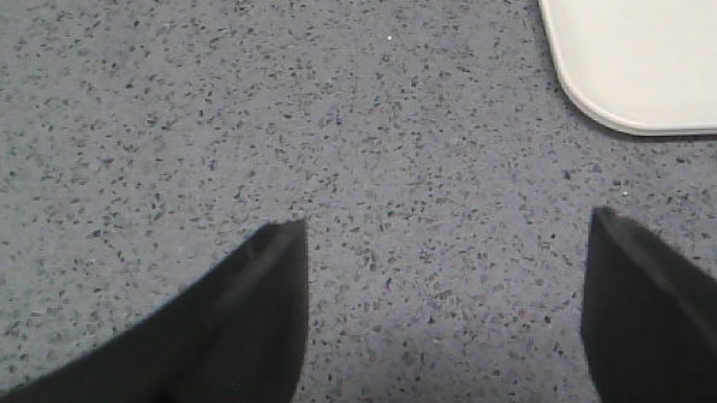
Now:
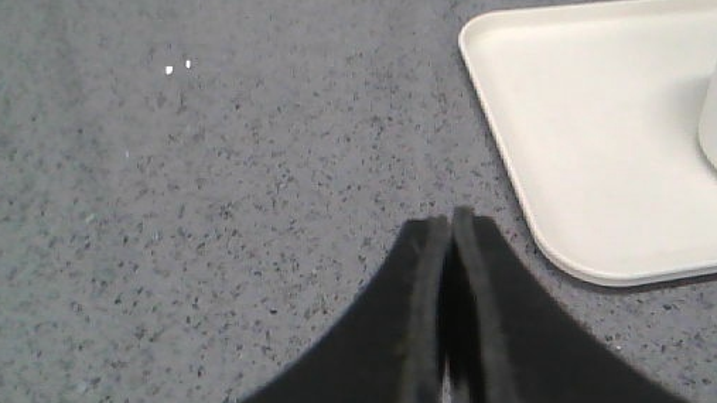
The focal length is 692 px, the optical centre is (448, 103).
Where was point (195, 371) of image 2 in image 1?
[208, 164]
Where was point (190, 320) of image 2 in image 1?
[203, 114]
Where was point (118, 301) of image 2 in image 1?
[129, 86]
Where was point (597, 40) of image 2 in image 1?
out of view
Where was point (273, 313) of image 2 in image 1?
[287, 117]
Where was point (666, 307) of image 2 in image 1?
[679, 160]
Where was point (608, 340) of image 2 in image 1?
[616, 185]
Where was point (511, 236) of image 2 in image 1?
[533, 71]
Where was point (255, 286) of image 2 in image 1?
[269, 88]
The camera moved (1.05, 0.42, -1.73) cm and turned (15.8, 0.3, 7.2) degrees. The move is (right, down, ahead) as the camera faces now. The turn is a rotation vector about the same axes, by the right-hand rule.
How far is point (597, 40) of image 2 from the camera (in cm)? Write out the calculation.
In image 1: out of view, so can't triangulate
Estimated depth ≈ 45.3 cm
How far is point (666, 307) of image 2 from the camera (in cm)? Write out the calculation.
In image 1: (679, 160)
Lens distortion: small
Without the rotation = (679, 160) rotated by (-15.8, -0.3, -7.2) degrees = (706, 329)
Disparity in x = 706 - 666 = 40 px
Pixels from centre = 706 - 448 = 258 px
Depth = (focal length · move right - pixels from centre · move ahead) / disparity = (692 · 1.05 - 258 · (-1.73)) / 40 = (726.6 - (-446.34)) / 40 = 1172.94 / 40 = 29.3 cm
